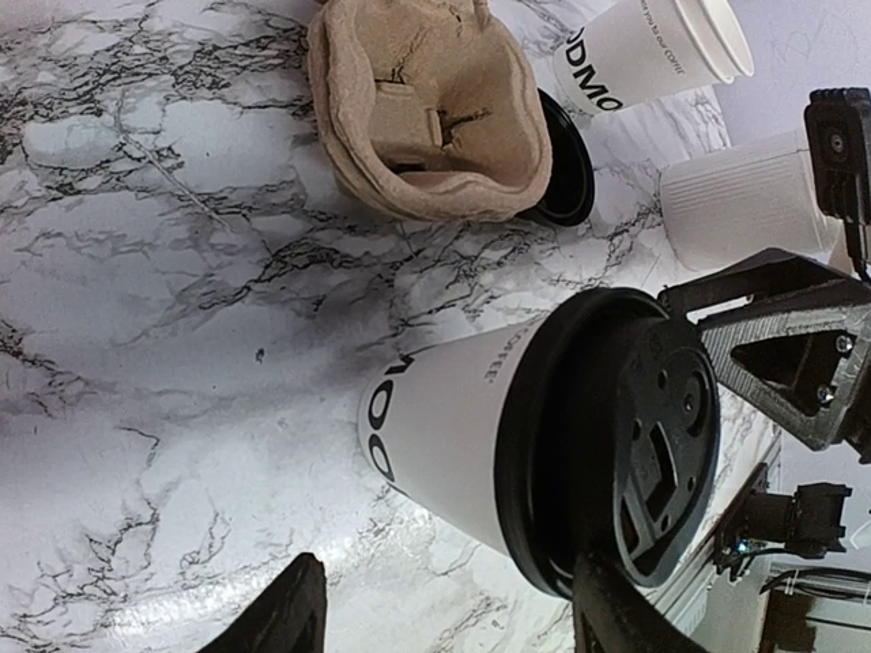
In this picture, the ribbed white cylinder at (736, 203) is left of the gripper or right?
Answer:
right
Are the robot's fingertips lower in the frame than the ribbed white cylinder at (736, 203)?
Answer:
yes
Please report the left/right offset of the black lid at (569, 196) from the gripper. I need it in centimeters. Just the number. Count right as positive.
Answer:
7.4
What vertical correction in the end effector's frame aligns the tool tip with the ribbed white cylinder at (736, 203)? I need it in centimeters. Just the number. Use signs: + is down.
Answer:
-5.6
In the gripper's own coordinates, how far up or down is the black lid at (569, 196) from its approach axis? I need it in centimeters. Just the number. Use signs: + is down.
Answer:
-5.4
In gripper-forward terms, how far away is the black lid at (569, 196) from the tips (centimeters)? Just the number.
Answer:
20.9
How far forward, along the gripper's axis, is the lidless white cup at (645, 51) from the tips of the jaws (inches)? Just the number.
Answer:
8.6
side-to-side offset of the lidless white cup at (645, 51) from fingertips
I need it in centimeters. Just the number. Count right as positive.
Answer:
12.4
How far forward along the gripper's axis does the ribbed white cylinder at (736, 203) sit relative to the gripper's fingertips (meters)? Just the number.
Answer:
0.262
